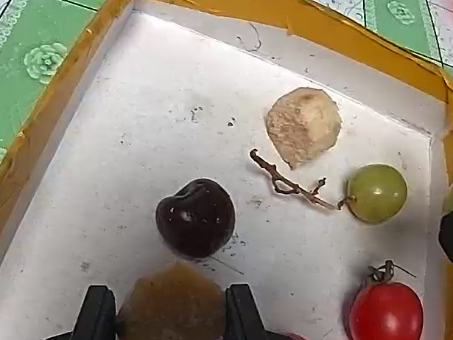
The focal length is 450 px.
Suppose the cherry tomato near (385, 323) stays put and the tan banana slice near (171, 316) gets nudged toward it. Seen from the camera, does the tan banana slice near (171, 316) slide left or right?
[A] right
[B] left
A
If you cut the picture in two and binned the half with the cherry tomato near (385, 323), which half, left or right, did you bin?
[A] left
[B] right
B
